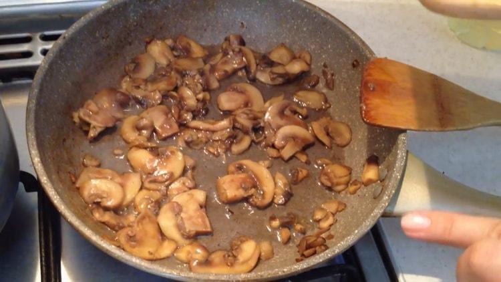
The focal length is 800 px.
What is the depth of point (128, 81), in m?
0.591
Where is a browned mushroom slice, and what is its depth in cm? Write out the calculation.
Pixel: (230, 260)
Edge pixels: (191, 270), (260, 252)
Span in the image = √((260 - 191)² + (270 - 252)²) = 71 px
Actual span ≈ 4.5 cm
Distance = focal length · actual span / span in the image = 800 · 4.5 / 71 = 50.7 cm
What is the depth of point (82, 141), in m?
0.559
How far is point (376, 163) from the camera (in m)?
0.560
